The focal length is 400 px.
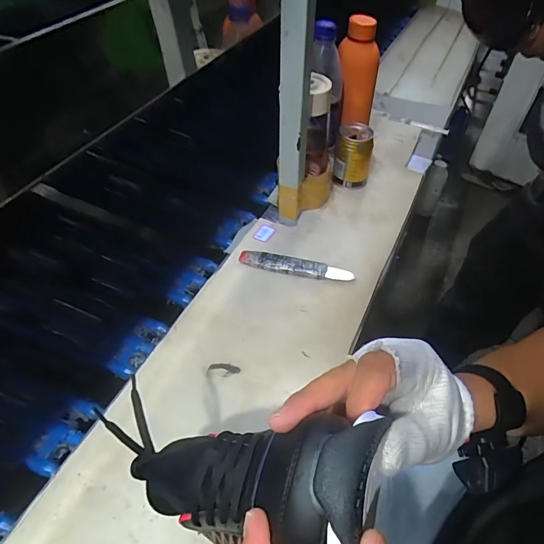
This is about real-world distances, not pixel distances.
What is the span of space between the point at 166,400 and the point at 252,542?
0.292 meters

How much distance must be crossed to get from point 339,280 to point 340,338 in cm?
8.9

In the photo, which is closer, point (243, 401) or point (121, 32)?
point (243, 401)

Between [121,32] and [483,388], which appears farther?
[121,32]

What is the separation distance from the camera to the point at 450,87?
104.9 centimetres

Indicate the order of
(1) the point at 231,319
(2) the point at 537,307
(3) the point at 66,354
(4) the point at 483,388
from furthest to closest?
(2) the point at 537,307 → (3) the point at 66,354 → (1) the point at 231,319 → (4) the point at 483,388

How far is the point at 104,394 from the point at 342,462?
46.1cm

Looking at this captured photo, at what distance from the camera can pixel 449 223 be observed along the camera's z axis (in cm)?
170.7

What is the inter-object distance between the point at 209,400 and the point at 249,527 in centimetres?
27.6

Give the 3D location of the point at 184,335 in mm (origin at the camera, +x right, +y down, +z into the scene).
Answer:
(-106, 83, 518)

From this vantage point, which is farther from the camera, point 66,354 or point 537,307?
point 537,307

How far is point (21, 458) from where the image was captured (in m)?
0.492

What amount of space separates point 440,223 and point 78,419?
62.61 inches

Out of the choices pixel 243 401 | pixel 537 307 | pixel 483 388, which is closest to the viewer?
pixel 483 388

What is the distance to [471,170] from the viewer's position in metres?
1.874

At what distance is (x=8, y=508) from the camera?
451mm

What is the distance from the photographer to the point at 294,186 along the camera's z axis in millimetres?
620

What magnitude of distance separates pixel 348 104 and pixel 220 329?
0.435 metres

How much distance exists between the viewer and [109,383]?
0.561 meters

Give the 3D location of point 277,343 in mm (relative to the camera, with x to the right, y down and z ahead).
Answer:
(9, 93, 508)

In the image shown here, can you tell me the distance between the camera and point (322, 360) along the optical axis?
49.0cm

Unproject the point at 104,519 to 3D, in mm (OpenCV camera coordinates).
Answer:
(-157, 235, 378)

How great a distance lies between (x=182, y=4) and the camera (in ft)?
1.769
